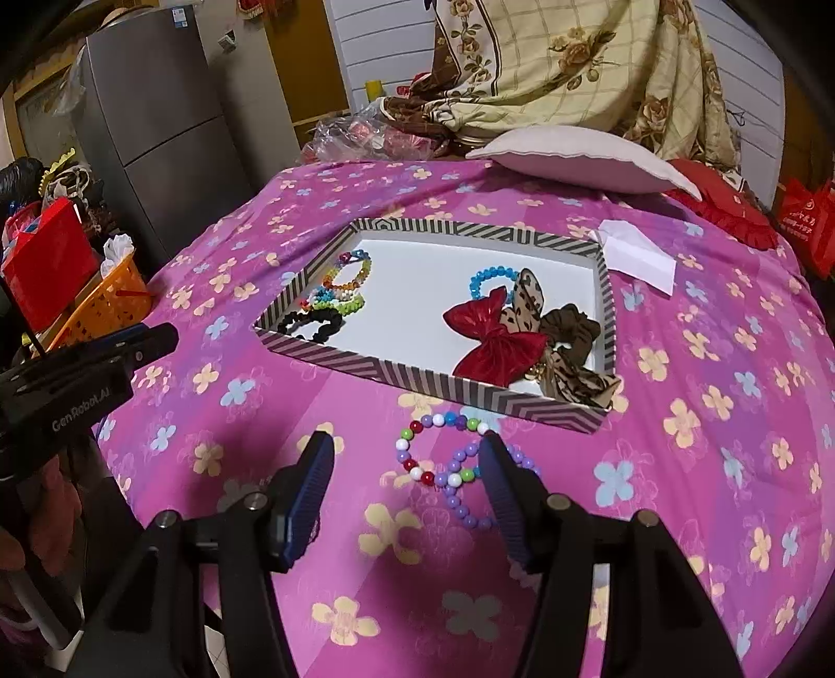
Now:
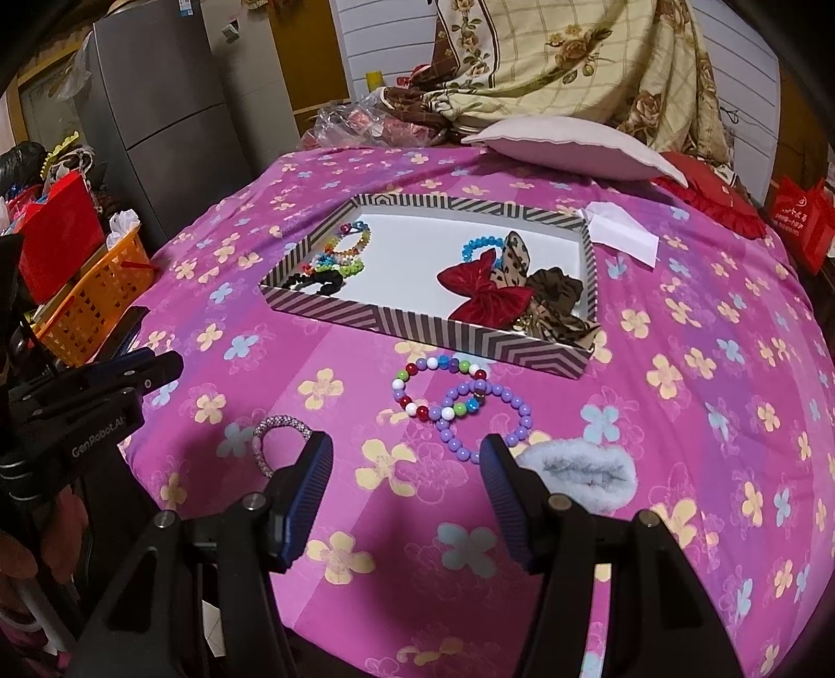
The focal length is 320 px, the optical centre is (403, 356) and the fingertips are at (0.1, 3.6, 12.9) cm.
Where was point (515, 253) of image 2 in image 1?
[528, 293]
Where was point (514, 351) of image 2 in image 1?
[526, 408]
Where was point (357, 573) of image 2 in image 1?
[362, 636]
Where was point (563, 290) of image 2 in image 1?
[579, 333]
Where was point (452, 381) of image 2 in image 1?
[459, 440]
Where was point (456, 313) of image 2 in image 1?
[464, 364]
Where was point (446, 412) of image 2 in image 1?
[453, 479]
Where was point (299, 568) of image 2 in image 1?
[304, 628]
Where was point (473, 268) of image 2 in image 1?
[482, 307]
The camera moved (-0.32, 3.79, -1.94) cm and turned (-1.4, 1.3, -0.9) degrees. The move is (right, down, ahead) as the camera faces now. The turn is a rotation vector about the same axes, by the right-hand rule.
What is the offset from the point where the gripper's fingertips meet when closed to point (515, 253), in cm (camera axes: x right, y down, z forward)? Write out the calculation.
Same point in image 1: (528, 293)
Lens distortion: too large to triangulate
Estimated depth ≈ 27.5 cm
Right of the camera ≈ 10.6 cm
Down from the camera ≈ -9.6 cm
Offset = (right, down, depth) - fingertips = (10.6, -9.6, 27.5) - (0.1, 3.6, 12.9) = (10.5, -13.2, 14.6) cm
Between the fingers? no
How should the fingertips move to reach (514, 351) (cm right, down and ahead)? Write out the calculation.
Same point in image 1: (526, 408)
Lens distortion: too large to triangulate
Estimated depth ≈ 23.9 cm
Right of the camera ≈ 8.7 cm
Down from the camera ≈ -0.4 cm
Offset = (right, down, depth) - fingertips = (8.7, -0.4, 23.9) - (0.1, 3.6, 12.9) = (8.6, -4.0, 11.0) cm
Between the fingers? no
